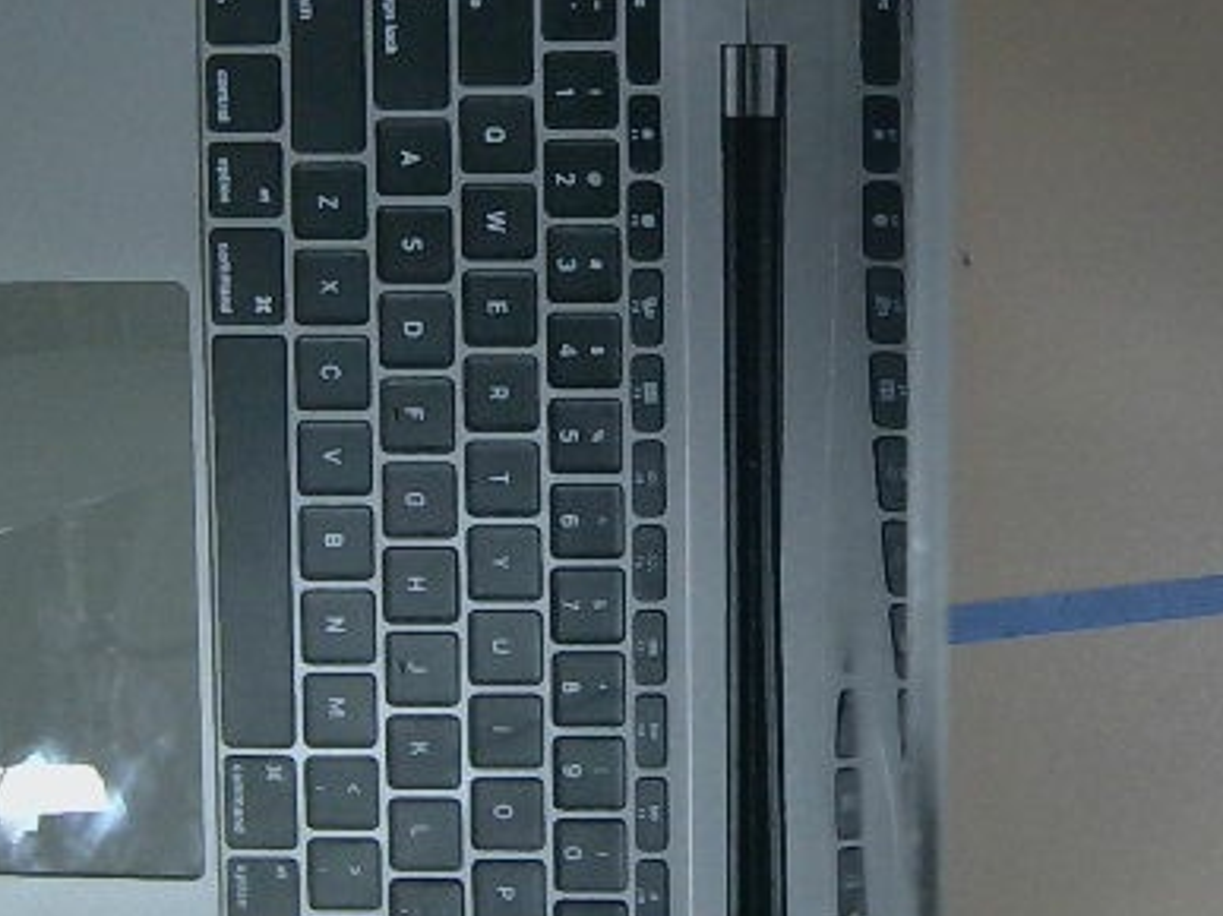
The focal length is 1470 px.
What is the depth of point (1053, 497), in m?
0.356
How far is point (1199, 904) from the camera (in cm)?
36.4
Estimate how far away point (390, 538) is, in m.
0.336
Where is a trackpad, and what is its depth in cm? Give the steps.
Pixel: (7, 418)
Edges: (7, 286), (21, 873)
Span in pixels = sqrt((21 - 7)^2 + (873 - 286)^2) = 587 px
Physical span ≈ 13.7 cm
Depth = focal length * physical span / span in pixels = 1470 * 13.7 / 587 = 34.3 cm
